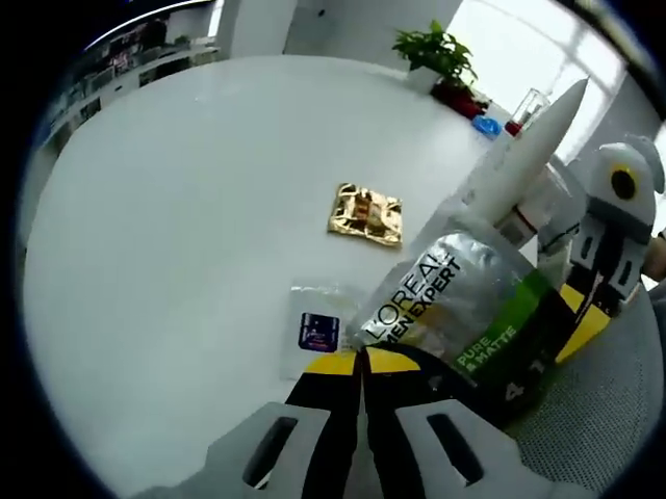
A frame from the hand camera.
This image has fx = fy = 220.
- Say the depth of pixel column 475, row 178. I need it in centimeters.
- It's about 12.7 cm away.
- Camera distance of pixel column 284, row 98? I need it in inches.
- 11.9 in from the camera.
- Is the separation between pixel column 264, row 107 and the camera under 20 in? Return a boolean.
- true
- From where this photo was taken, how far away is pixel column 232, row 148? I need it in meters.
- Approximately 0.192 m.
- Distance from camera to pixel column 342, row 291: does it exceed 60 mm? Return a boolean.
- true
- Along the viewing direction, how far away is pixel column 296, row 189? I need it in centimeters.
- Roughly 18.1 cm from the viewpoint.
